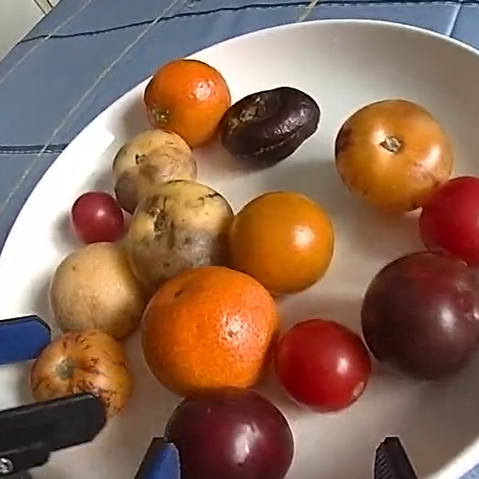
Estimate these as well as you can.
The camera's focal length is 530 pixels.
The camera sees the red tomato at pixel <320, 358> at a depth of 6.2 in.
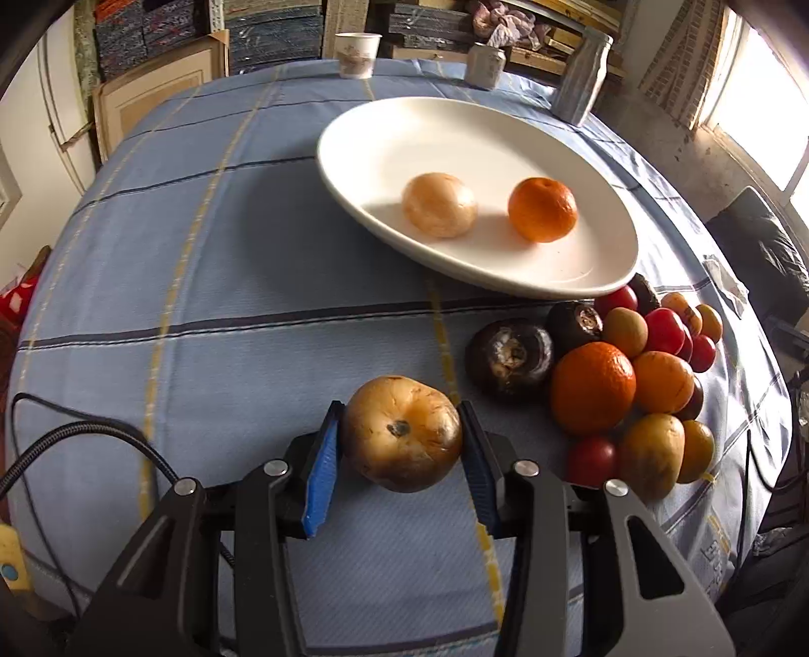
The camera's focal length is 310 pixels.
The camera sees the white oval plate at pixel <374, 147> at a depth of 8.9 in.
